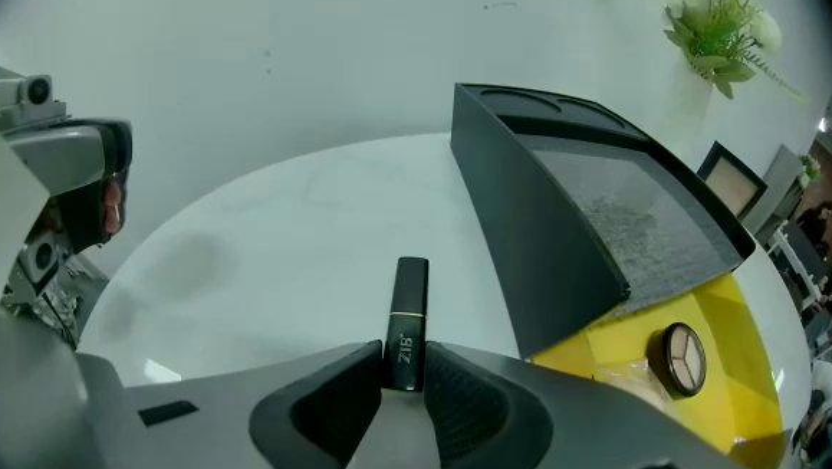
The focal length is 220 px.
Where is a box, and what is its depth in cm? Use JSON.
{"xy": [565, 220], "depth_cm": 7.4}
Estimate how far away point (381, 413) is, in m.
0.094
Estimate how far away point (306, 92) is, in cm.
26.2
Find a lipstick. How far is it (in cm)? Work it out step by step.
Location: (407, 322)
Edges: (388, 322), (424, 324)
Size in pixels = sqrt((424 - 388)**2 + (324 - 322)**2) = 36 px
Physical size ~ 2.1 cm
Depth = focal length * physical size / size in pixels = 220 * 2.1 / 36 = 12.8 cm
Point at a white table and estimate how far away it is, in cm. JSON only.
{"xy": [263, 233], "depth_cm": 18.3}
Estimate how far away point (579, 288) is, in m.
0.066
